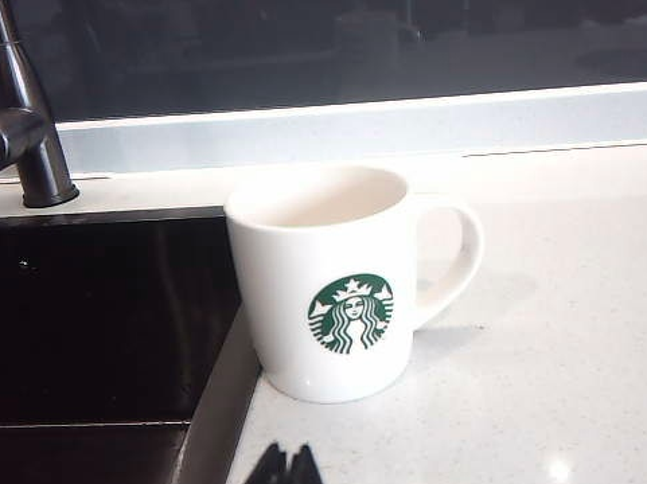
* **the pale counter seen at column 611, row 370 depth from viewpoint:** 28.1 centimeters
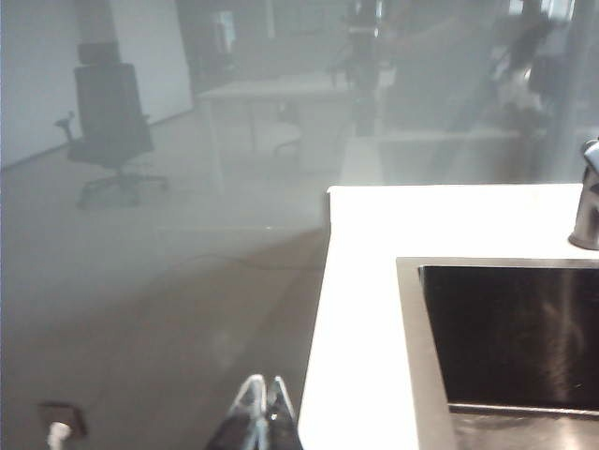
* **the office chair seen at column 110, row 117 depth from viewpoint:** 62.0 centimeters
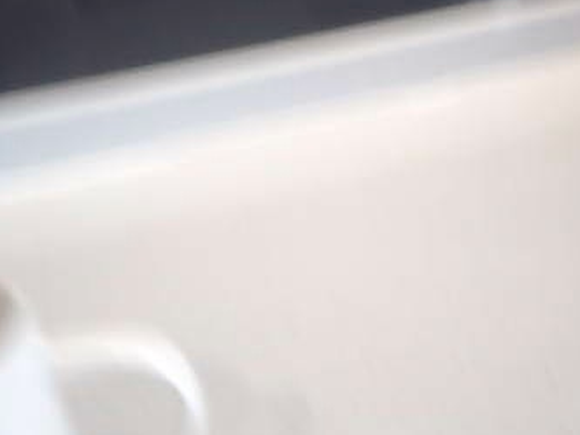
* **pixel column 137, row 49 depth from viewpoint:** 58.2 centimeters
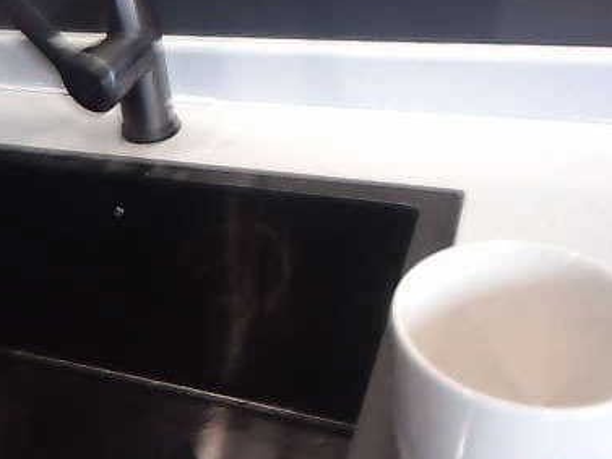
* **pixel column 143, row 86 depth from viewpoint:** 54.8 centimeters
